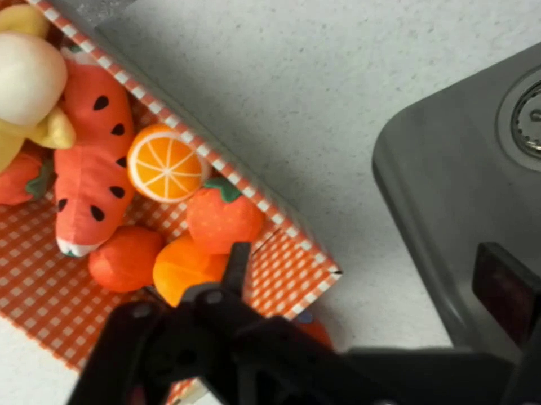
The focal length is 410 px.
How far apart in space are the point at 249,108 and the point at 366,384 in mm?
252

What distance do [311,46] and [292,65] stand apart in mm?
18

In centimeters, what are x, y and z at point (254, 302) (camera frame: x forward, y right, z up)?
(27.3, -1.1, -6.6)

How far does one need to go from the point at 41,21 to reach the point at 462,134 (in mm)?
276

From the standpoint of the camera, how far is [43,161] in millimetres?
306

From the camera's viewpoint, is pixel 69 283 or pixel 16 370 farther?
pixel 16 370

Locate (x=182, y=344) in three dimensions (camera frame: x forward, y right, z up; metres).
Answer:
(0.113, -0.024, -0.039)

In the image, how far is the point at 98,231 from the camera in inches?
11.10

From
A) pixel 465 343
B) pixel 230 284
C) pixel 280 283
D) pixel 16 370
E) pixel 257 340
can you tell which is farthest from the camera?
pixel 16 370

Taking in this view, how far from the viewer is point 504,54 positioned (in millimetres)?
268

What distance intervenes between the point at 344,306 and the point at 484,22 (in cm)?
23.1

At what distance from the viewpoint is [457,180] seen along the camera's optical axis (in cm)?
29.2

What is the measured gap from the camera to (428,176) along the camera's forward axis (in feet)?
0.967

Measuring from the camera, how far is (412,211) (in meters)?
0.305

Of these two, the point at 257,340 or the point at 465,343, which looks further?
the point at 465,343

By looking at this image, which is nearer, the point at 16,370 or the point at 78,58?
the point at 78,58

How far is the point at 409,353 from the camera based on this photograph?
9.5 centimetres

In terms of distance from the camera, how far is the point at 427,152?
0.290 meters

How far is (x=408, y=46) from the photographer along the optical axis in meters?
0.275

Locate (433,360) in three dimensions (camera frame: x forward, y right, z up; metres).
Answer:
(0.092, 0.037, -0.036)

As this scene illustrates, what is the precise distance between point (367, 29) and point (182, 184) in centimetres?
16.2

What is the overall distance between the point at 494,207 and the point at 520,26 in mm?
121

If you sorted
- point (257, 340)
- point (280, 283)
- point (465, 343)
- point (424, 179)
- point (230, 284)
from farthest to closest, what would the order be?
1. point (465, 343)
2. point (424, 179)
3. point (280, 283)
4. point (230, 284)
5. point (257, 340)
